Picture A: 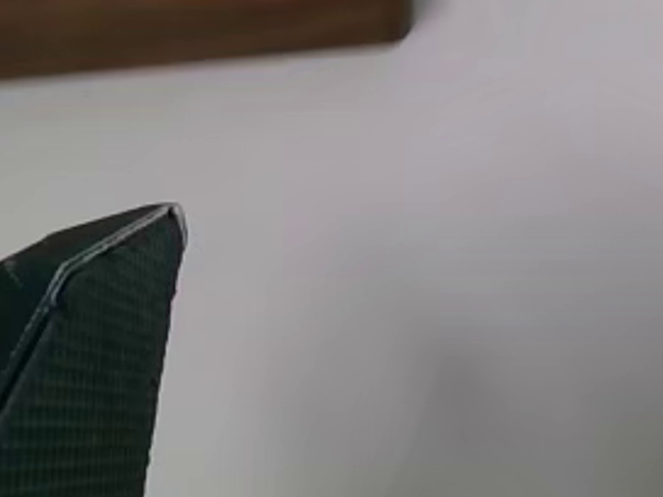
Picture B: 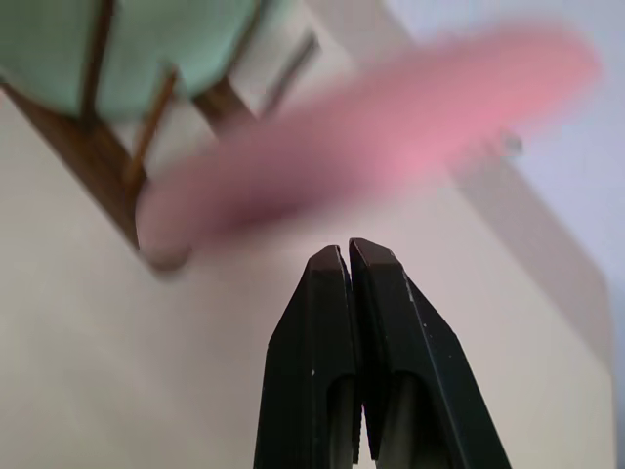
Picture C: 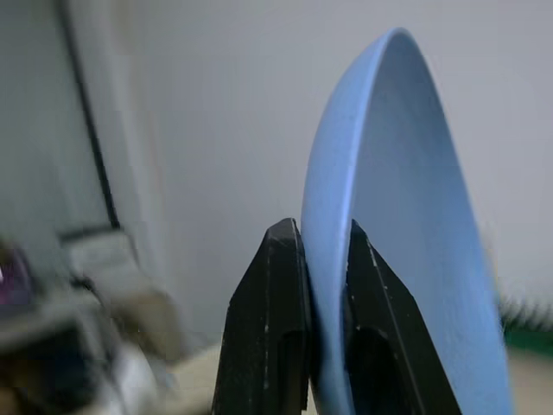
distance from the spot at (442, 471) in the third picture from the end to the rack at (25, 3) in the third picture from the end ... 13.4 cm.
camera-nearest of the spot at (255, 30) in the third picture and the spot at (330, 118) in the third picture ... The spot at (330, 118) in the third picture.
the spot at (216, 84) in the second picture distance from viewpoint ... 26.4 cm.
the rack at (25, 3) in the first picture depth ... 21.1 cm.
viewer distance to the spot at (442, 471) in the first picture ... 15.5 cm.
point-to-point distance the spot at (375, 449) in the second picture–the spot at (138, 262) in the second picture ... 16.9 cm.
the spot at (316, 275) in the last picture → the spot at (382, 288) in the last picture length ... 1.3 cm.
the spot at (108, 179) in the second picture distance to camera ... 19.9 cm.
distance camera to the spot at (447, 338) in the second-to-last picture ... 6.6 cm.
